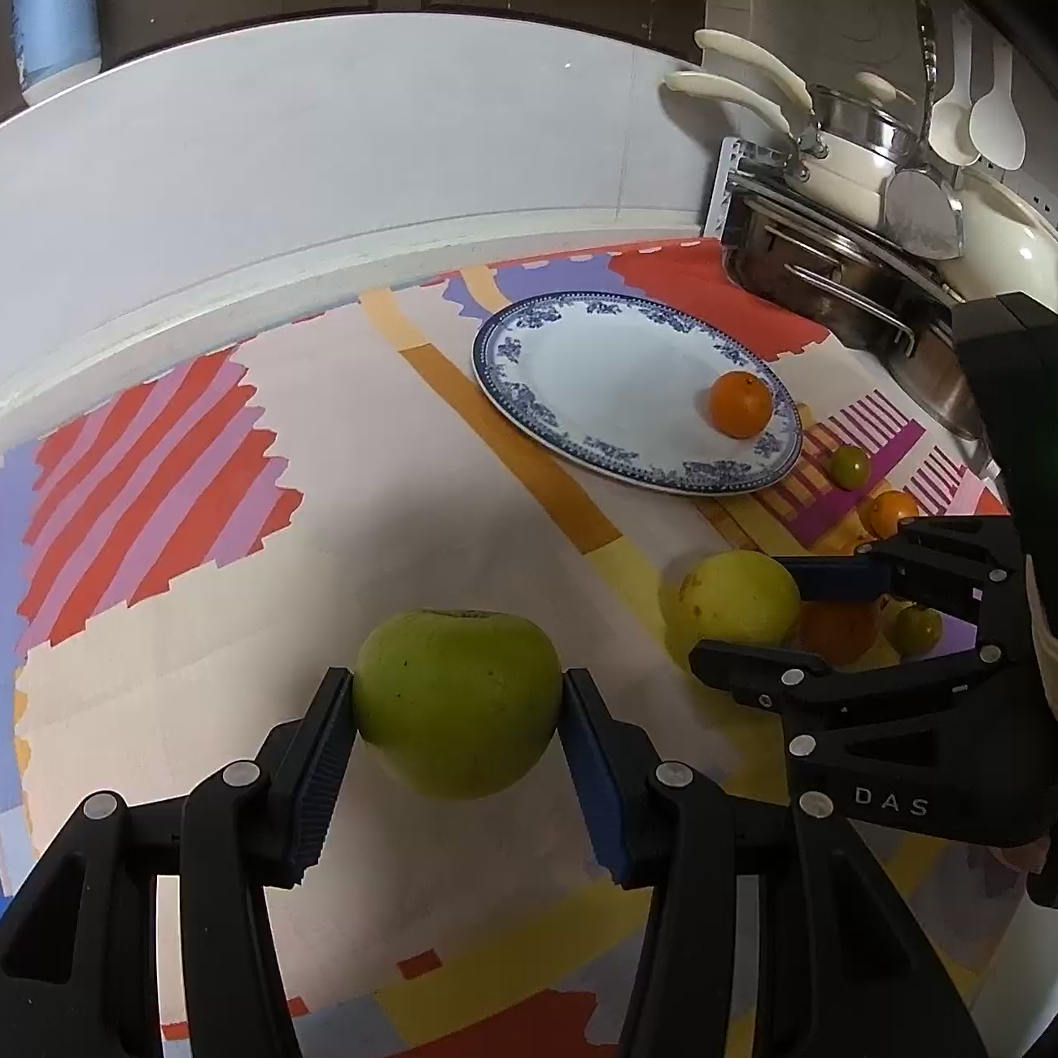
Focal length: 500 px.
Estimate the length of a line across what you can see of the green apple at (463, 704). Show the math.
Physical size ~ 4.3 cm
Edges: (354, 701), (559, 708)
Size in pixels = sqrt((559 - 354)**2 + (708 - 701)**2) = 205 px
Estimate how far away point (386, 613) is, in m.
0.20
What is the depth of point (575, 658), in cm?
18.8
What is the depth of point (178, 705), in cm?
17.4
